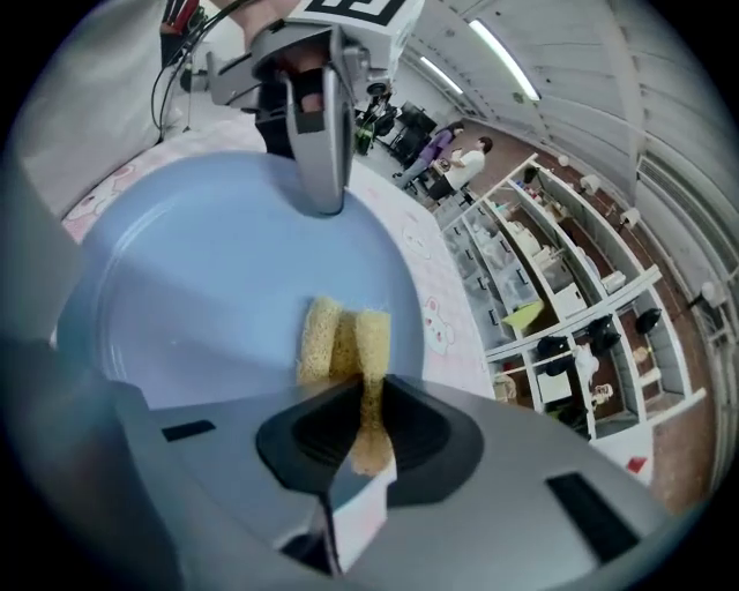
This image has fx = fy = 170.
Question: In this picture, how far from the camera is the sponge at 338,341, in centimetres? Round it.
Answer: 12cm

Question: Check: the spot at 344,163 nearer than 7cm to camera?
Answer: no

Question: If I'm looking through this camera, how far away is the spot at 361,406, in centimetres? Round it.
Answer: 9cm

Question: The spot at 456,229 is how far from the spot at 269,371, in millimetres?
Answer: 2607mm

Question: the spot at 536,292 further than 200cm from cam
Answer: no

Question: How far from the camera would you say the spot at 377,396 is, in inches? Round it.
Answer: 4in

